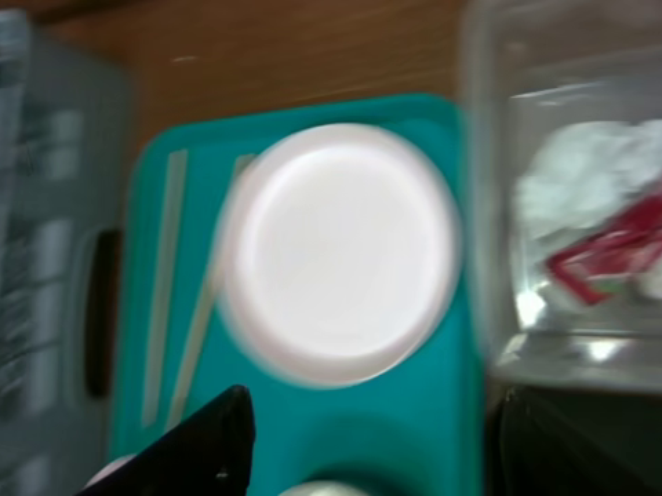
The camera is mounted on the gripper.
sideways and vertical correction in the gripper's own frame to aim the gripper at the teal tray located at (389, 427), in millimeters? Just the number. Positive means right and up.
9, -172

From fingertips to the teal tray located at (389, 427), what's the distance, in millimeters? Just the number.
233

